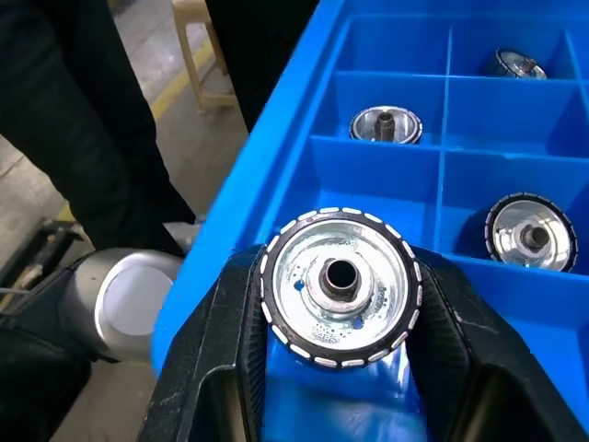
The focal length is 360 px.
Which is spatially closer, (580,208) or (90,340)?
(580,208)

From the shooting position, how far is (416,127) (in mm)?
173

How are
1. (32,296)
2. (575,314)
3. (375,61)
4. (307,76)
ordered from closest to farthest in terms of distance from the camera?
(575,314) < (307,76) < (375,61) < (32,296)

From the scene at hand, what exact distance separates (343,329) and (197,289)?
49 mm

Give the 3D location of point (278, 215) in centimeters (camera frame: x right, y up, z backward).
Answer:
(-0.4, 0.3, -13.4)

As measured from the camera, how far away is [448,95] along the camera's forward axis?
7.01 inches

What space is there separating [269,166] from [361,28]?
0.129 m

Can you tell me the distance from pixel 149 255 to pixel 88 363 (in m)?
0.109

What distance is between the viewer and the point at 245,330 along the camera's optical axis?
6.6 cm

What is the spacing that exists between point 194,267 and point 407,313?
0.212ft

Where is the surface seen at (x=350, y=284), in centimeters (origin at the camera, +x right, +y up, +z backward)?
(1.3, -1.4, -8.0)

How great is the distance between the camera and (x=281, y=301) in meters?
0.079

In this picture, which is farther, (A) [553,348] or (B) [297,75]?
(B) [297,75]

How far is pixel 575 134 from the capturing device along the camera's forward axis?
0.520 feet

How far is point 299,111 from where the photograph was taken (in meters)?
0.156

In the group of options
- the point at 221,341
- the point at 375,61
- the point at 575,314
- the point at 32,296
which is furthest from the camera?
the point at 32,296

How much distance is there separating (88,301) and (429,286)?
0.288m

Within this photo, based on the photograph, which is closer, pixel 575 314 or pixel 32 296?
pixel 575 314

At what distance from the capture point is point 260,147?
0.140 meters

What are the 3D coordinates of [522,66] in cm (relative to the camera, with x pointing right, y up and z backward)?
(12.1, 8.1, -18.5)

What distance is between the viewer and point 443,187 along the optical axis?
0.160 metres

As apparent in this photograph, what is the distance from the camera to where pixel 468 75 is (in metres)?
0.207

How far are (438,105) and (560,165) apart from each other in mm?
63
